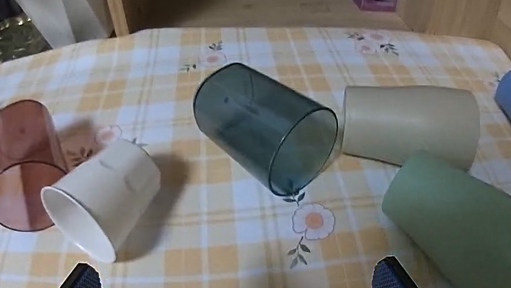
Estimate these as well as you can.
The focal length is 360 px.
Seen from the camera, the offset of the white cup seen at (97, 203) from the dark teal cup seen at (276, 132) is 10.6 cm to the left, 4.3 cm down and 2.2 cm back.
To reach the green cup seen at (481, 238), the dark teal cup seen at (276, 132) would have to move horizontally in the image, toward the right.
In this shot, the vertical image direction of the green cup seen at (481, 238) with respect to the dark teal cup seen at (276, 132) is down.
